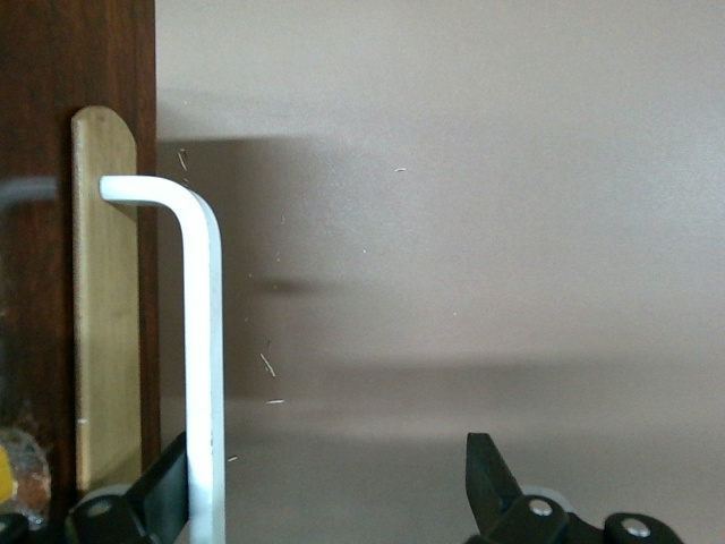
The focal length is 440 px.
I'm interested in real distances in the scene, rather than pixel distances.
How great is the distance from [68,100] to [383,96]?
0.185 meters

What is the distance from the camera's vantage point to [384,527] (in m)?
0.282

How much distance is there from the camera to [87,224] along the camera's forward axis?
0.131 m

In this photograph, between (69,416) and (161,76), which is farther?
(161,76)

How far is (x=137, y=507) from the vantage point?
4.42 inches

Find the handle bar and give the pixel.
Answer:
(205, 340)

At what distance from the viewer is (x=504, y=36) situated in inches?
10.55

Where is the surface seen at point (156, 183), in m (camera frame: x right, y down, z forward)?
(-0.063, -0.028, 0.132)

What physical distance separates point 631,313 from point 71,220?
0.958ft

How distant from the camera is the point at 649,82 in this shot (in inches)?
10.43

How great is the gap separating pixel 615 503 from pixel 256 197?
11.76 inches

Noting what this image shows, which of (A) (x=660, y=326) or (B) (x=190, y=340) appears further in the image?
(A) (x=660, y=326)

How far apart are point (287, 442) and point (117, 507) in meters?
0.184

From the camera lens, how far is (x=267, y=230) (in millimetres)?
279

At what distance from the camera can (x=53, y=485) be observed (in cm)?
12.3

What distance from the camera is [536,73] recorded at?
26.8 cm

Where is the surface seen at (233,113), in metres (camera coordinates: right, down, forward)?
(-0.084, -0.103, 0.277)
